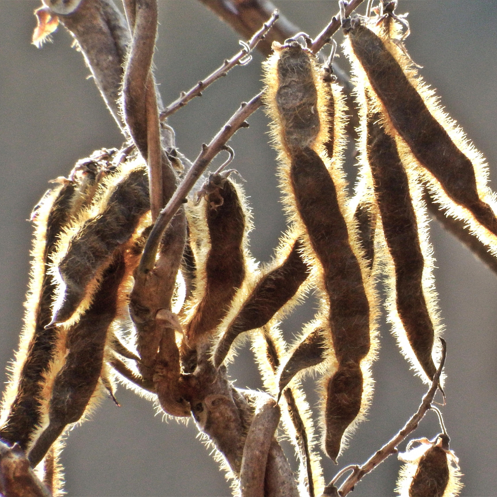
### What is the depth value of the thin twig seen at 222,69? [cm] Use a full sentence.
The thin twig seen at 222,69 lies at roughly 15.6 cm from the camera.

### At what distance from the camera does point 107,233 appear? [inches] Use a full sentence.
The z-distance from the camera to point 107,233 is 5.3 in.

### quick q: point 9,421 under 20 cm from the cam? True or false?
True

